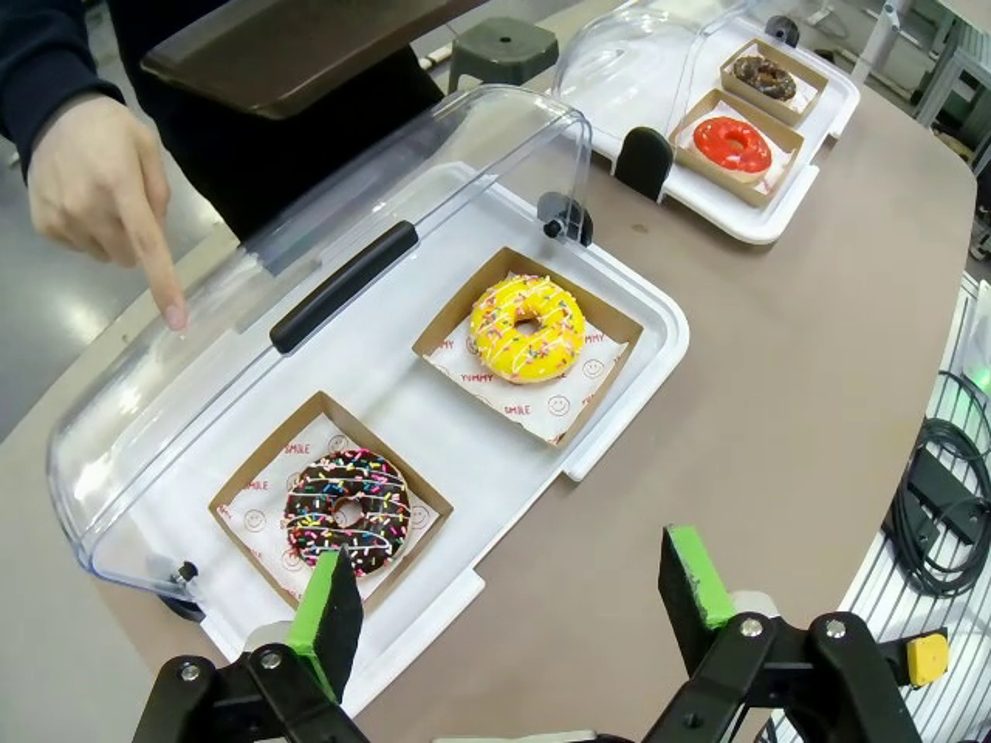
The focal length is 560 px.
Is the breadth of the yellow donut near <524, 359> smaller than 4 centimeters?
no
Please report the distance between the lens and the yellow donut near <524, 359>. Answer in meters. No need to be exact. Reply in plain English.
The yellow donut near <524, 359> is at a depth of 0.43 meters.
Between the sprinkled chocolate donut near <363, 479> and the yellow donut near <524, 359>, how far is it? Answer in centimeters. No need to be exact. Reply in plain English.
The distance from the yellow donut near <524, 359> to the sprinkled chocolate donut near <363, 479> is 15 centimeters.
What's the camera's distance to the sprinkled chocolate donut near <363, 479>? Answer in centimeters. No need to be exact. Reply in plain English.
Seen from the camera, the sprinkled chocolate donut near <363, 479> lies at a depth of 38 centimeters.
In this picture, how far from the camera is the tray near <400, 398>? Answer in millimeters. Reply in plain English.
The z-distance from the camera to the tray near <400, 398> is 450 millimeters.
